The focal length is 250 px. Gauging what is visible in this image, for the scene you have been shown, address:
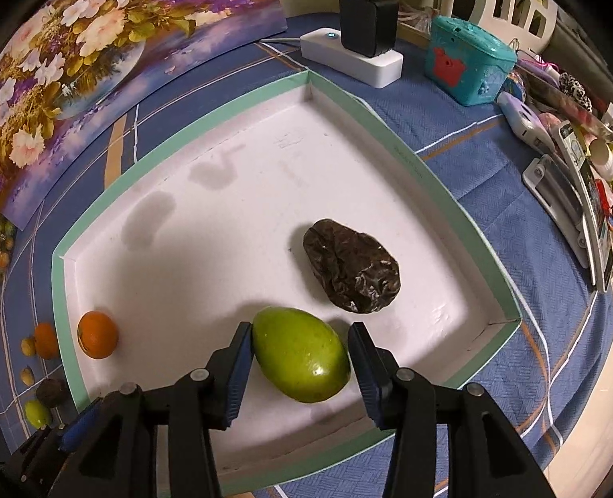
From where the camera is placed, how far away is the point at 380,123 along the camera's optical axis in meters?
0.139

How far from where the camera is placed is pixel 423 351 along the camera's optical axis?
0.391ft

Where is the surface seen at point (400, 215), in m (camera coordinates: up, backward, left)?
(0.022, -0.147, -0.059)

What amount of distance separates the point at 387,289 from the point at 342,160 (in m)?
0.100

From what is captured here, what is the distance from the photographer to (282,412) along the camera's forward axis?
0.379ft

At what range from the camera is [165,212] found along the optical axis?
0.167 meters

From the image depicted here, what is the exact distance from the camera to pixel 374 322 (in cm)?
12.8

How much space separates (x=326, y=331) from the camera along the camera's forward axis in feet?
0.344

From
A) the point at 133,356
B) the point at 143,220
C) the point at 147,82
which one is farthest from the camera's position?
the point at 147,82

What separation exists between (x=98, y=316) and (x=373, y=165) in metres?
0.222

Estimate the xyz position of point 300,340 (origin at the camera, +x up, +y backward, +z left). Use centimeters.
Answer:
(-3.8, -9.9, 0.2)

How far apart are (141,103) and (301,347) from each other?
37.4 centimetres

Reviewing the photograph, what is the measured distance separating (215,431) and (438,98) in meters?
0.334

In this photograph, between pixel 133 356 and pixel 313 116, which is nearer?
pixel 133 356

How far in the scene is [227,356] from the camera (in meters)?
0.085

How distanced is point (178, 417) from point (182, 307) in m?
0.101

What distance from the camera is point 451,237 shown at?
13.0 centimetres

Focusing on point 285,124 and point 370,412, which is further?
point 285,124

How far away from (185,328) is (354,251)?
11.2 centimetres

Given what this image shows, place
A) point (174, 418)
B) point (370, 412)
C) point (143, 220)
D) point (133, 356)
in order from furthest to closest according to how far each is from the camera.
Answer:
point (143, 220) > point (133, 356) > point (370, 412) > point (174, 418)

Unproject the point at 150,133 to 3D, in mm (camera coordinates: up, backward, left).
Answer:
(129, -206, 166)

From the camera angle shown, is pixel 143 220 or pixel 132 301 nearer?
pixel 132 301

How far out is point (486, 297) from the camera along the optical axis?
0.383 ft
